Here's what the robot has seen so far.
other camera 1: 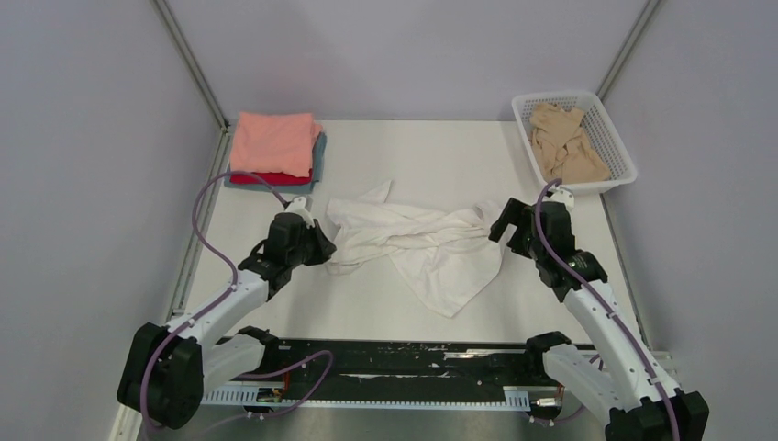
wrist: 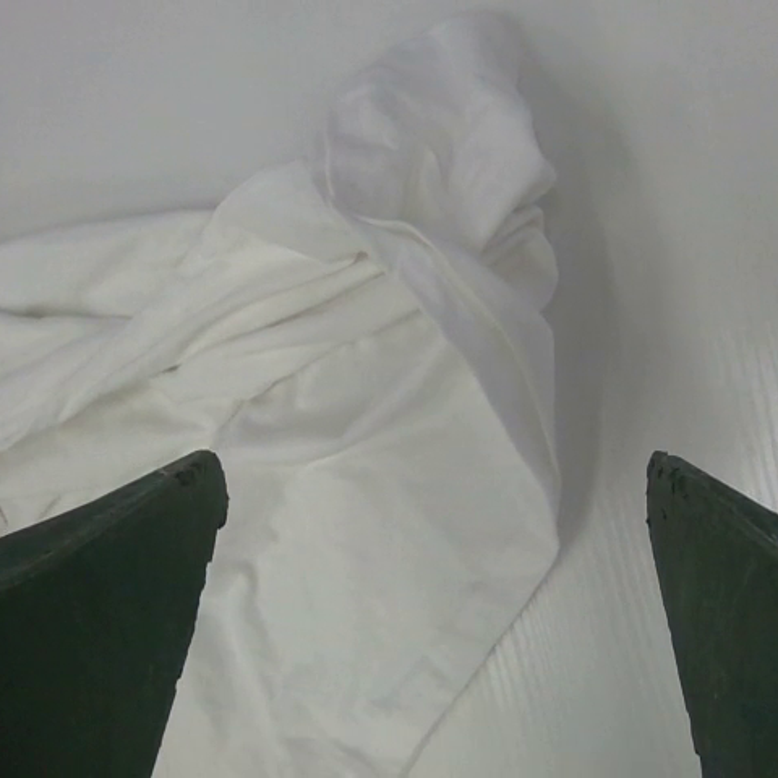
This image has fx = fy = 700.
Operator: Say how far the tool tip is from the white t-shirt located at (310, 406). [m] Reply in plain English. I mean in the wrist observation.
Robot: Distance from the fingertips to the white t-shirt located at (310, 406): 0.174 m.
